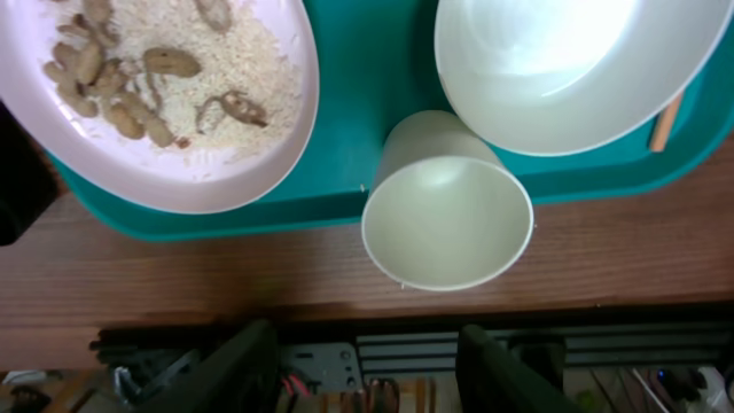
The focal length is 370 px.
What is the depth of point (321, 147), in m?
0.24
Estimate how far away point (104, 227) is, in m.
0.29
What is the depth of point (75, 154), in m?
0.23
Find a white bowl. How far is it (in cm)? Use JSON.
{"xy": [562, 69], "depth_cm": 20.8}
